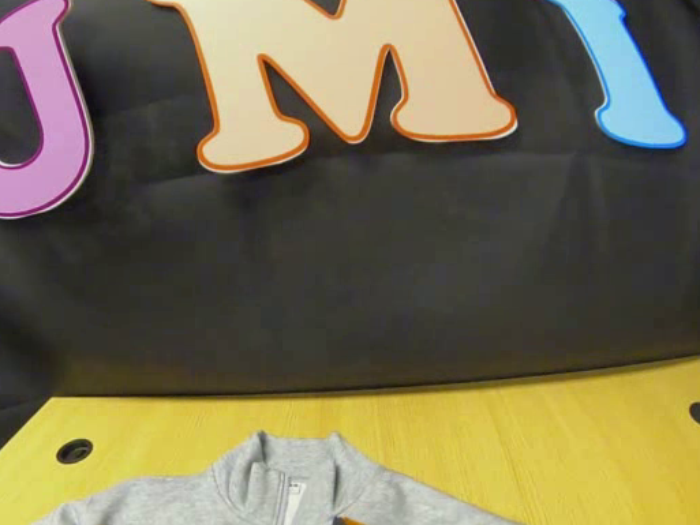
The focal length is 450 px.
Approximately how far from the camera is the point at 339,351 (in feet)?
1.801

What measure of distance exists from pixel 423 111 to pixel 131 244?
0.394 m

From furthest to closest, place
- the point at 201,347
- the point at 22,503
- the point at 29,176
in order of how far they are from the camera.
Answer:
the point at 201,347 → the point at 29,176 → the point at 22,503

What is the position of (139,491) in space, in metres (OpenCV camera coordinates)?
(-0.213, 0.275, 0.363)

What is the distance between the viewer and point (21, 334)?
497 millimetres

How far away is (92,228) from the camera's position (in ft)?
1.559

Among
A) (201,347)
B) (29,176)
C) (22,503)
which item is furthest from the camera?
(201,347)

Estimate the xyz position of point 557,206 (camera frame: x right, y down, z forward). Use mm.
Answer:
(264, -91, 504)

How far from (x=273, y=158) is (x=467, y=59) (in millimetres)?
278

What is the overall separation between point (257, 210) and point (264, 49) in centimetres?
22.0

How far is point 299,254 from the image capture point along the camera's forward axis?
51.2 centimetres

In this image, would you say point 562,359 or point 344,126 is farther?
point 562,359

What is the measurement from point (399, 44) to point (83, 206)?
1.448 feet

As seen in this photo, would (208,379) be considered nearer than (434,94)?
No

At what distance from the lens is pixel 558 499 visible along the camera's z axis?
353mm

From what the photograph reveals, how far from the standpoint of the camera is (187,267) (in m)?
0.507

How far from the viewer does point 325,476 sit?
0.392 meters

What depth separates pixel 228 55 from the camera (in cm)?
43.9

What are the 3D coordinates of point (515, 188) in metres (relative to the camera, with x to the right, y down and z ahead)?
(0.203, -0.107, 0.498)

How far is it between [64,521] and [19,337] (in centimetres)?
34.0

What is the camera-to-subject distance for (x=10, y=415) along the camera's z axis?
511 mm

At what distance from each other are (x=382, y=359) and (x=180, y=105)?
429mm
